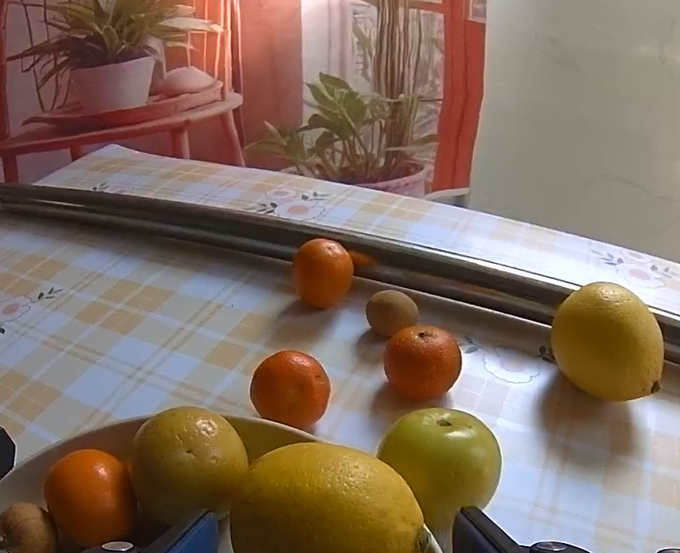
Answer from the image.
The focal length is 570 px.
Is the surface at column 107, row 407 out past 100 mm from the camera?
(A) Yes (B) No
(A)
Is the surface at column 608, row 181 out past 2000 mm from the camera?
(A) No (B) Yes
(A)
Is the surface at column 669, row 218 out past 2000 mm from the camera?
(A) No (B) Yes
(A)
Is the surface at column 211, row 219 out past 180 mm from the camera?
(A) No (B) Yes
(B)
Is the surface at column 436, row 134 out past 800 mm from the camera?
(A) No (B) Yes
(B)
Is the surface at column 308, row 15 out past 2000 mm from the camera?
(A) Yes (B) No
(B)
